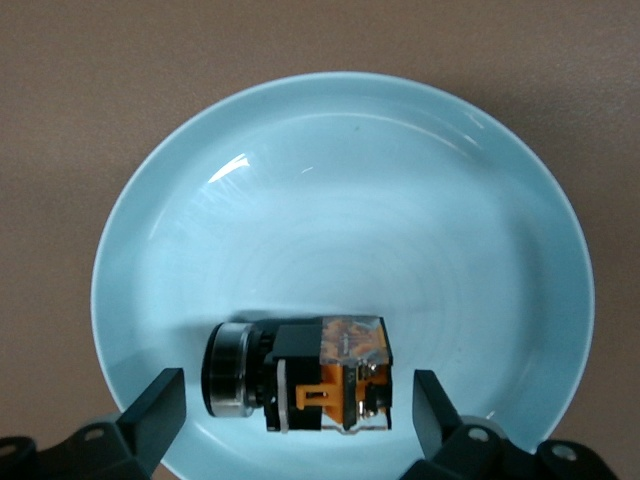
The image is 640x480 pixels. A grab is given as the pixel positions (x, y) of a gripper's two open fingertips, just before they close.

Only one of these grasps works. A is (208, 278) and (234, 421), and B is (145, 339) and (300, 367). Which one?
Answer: A

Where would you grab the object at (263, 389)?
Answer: [[196, 332], [400, 405]]

